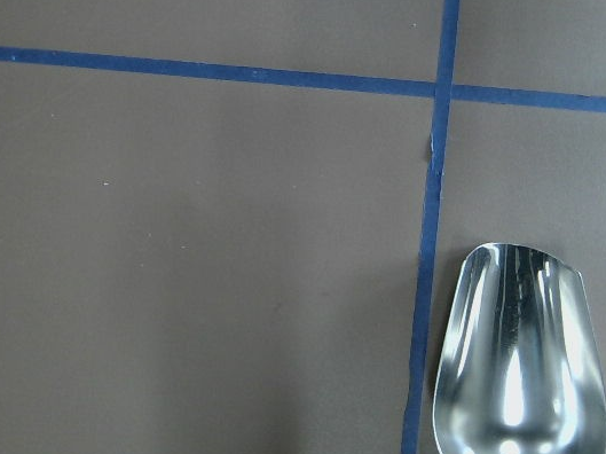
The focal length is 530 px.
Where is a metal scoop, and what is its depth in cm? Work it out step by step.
Pixel: (519, 396)
Edge pixels: (441, 356), (597, 356)
Apparent span = 597 - 441 = 156 px
Actual span ≈ 9.2 cm
Distance = focal length · actual span / apparent span = 530 · 9.2 / 156 = 31.3 cm
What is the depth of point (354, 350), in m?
0.339
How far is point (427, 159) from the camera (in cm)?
34.1
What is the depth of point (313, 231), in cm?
34.3
